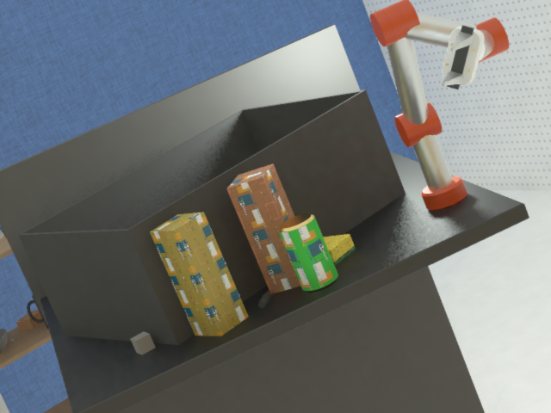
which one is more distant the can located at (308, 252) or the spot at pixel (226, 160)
I think the spot at pixel (226, 160).
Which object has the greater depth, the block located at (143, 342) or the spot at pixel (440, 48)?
Probably the spot at pixel (440, 48).
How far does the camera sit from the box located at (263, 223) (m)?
It's roughly 2.3 m from the lens.
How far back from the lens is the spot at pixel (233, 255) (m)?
2.4 m from the camera.
